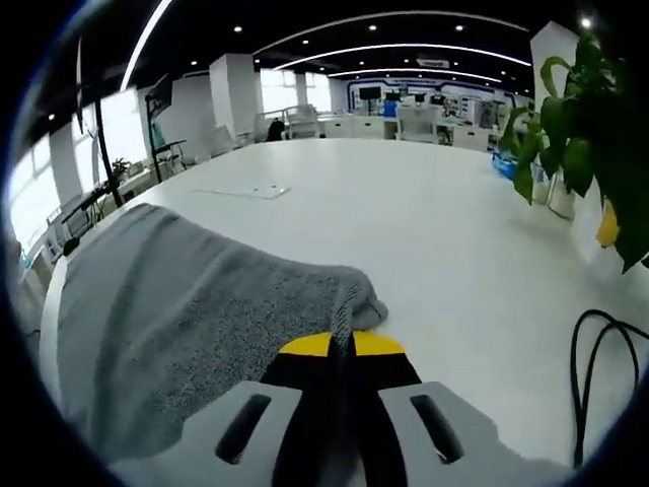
### how far away is the towel seen at (183, 304) from the surface at (393, 218)
Give it in centimeters. Reply in plain English.
Straight-line distance, the surface at (393, 218) to the towel seen at (183, 304): 24 cm.

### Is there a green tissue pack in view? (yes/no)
No.

### how much behind the surface at (192, 271) is the surface at (493, 92)
Give it in centimeters. Answer in a sentence.
The difference in camera distance, the surface at (493, 92) minus the surface at (192, 271), is 386 cm.

